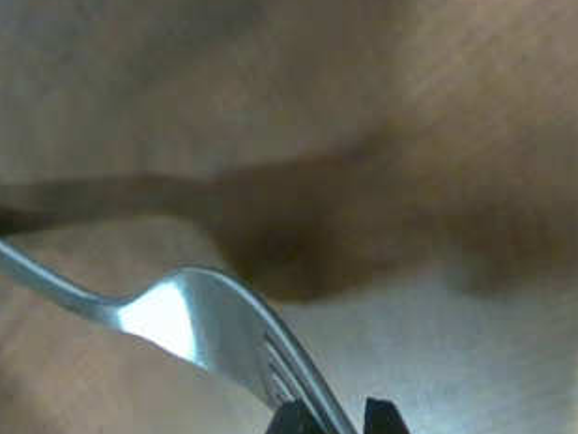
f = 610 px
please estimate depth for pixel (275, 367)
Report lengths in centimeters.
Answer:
12.4 centimeters or so.
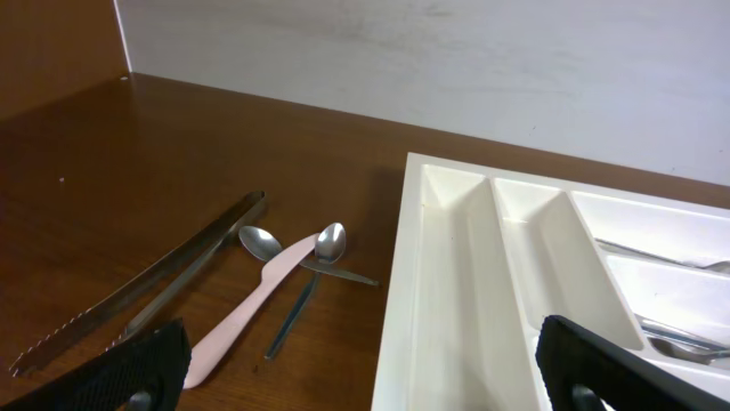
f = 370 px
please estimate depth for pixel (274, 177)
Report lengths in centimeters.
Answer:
43.6 centimeters or so.
